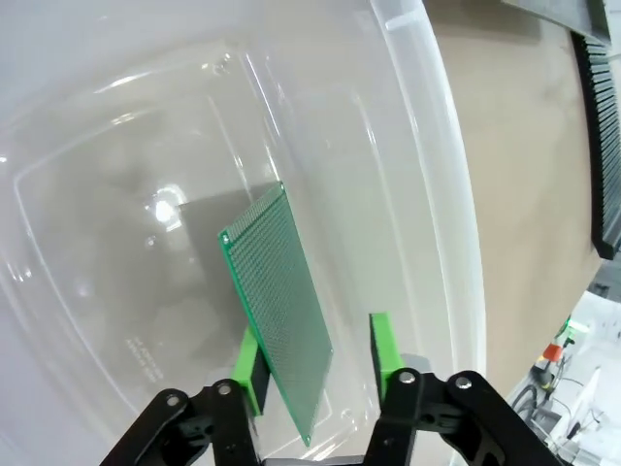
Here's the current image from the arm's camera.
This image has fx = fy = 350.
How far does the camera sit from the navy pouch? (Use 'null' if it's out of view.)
null
Which is nearest the camera out of pixel (364, 194) and pixel (85, 266)?
pixel (85, 266)
Can you estimate how far pixel (173, 113) is from the tilted dotted green board at (277, 301)? (Use 'null' if it's out of view.)
~4.1 inches
What depth does the camera see pixel (549, 335) at?
~17.4 inches
